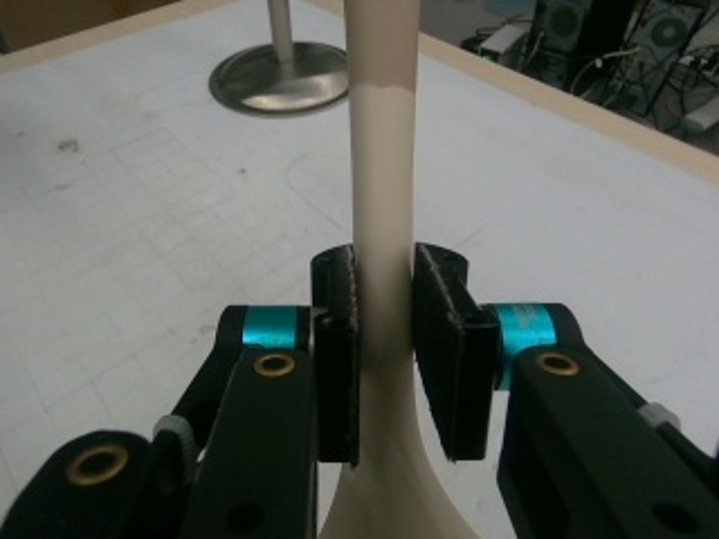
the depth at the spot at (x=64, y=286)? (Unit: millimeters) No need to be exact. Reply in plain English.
The depth of the spot at (x=64, y=286) is 292 mm.

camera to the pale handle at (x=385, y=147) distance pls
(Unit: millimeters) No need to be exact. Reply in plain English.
From where the picture was taken, the pale handle at (x=385, y=147) is about 92 mm away.

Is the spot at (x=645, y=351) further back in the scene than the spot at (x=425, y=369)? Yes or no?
Yes

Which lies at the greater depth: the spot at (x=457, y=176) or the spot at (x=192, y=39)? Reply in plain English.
Seen from the camera, of the spot at (x=457, y=176) and the spot at (x=192, y=39) the further one is the spot at (x=192, y=39).

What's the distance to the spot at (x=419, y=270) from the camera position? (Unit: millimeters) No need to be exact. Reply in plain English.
The estimated depth of the spot at (x=419, y=270) from the camera is 97 mm.

